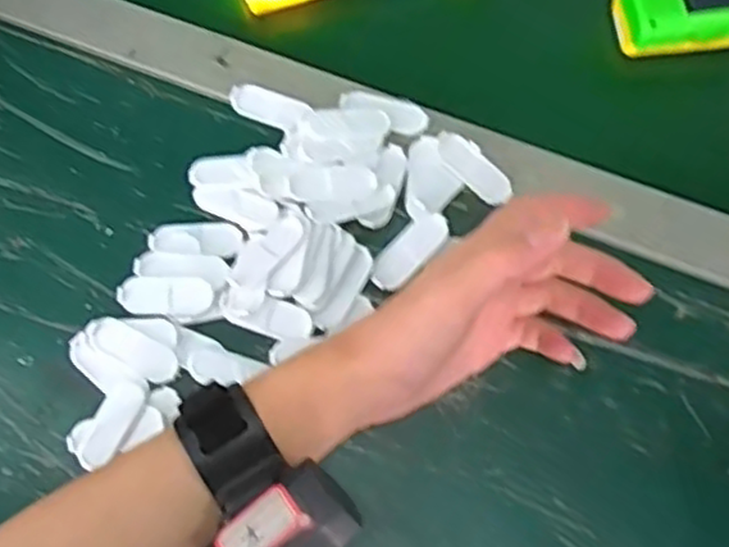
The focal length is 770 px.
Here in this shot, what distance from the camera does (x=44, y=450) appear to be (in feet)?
1.223

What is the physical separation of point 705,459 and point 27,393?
350 mm

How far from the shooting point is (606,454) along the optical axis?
0.409 metres

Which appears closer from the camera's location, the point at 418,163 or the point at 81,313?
the point at 81,313

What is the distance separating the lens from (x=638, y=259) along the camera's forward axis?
1.445 feet

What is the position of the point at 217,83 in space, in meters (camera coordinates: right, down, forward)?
(-0.088, -0.112, 0.448)

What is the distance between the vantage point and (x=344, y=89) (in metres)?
0.453

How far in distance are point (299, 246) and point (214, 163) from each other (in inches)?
2.75

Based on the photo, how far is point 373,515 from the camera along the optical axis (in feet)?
1.245

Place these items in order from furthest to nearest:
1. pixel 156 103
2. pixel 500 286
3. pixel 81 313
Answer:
pixel 156 103
pixel 81 313
pixel 500 286

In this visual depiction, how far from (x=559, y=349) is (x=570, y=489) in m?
0.071

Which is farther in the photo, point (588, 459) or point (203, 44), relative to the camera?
point (203, 44)

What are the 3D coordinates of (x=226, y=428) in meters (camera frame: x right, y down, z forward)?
(-0.061, 0.068, 0.328)

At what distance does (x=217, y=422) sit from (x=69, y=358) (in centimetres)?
11.0

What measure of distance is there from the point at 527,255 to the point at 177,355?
185mm

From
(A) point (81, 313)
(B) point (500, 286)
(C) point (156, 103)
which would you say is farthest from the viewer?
(C) point (156, 103)

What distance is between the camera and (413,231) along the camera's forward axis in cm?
42.5

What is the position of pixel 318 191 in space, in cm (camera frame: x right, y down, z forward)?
(-2.7, -4.4, 42.0)

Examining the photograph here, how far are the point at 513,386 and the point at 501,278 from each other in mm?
112

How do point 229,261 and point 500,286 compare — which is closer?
point 500,286

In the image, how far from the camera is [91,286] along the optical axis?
0.400 metres

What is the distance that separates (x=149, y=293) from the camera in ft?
1.301

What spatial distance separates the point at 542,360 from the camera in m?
0.417
